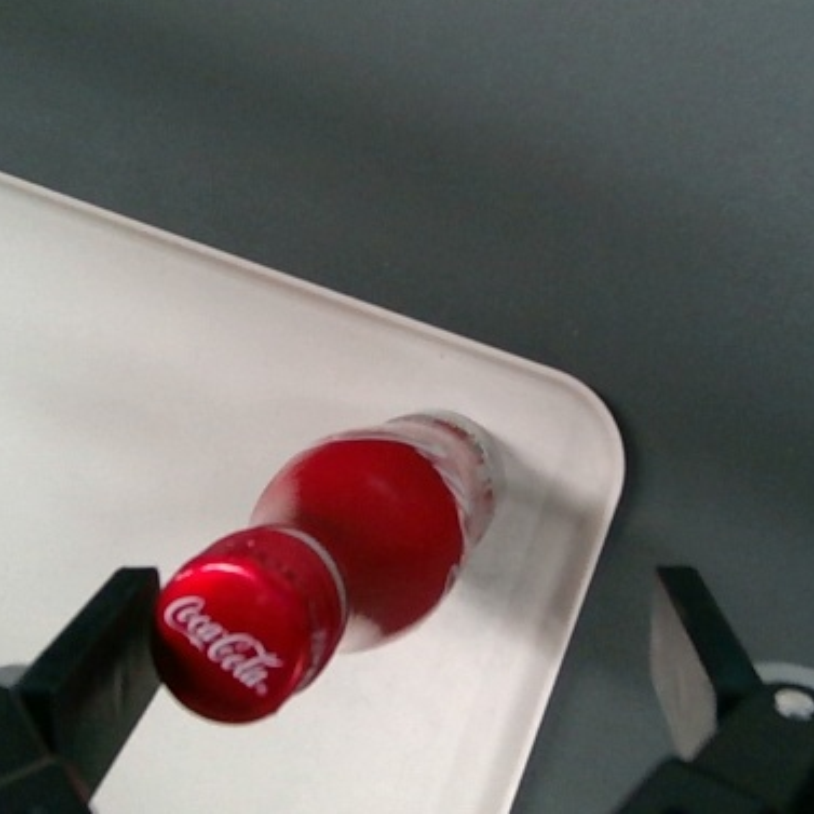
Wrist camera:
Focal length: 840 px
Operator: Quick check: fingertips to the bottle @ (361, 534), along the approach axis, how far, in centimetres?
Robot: The bottle @ (361, 534): 2.2 centimetres.
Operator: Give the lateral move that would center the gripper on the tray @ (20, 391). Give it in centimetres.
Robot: Approximately 16.5 centimetres to the left.
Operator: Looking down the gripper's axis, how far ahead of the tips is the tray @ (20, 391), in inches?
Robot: About 7.1 inches, forward only.
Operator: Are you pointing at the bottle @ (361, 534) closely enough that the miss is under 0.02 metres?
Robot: yes
